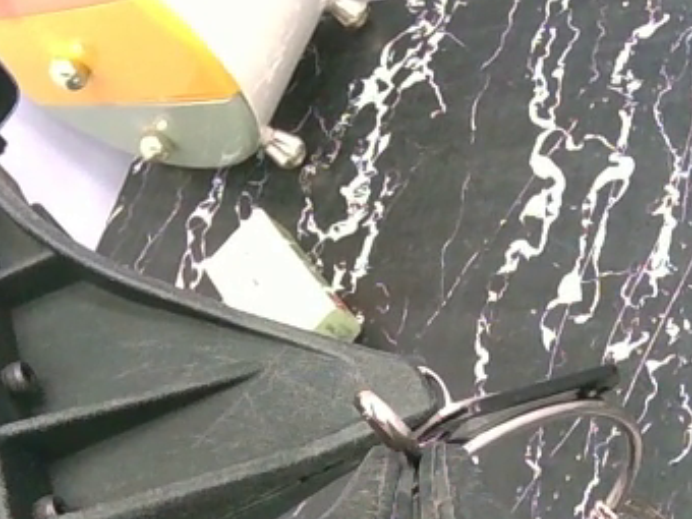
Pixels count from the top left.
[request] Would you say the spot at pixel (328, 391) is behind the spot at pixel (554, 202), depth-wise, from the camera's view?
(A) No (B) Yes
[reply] A
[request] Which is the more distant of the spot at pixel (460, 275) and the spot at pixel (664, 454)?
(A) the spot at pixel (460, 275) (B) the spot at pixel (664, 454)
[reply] A
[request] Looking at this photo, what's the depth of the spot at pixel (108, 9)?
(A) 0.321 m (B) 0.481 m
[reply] B
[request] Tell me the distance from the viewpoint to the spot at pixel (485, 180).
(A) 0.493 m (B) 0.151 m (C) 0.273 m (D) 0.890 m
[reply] A
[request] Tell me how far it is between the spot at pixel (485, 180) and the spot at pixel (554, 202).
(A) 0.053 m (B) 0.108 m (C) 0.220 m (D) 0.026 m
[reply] A
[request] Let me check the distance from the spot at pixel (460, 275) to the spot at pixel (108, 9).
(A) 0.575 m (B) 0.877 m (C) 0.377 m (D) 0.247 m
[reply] D
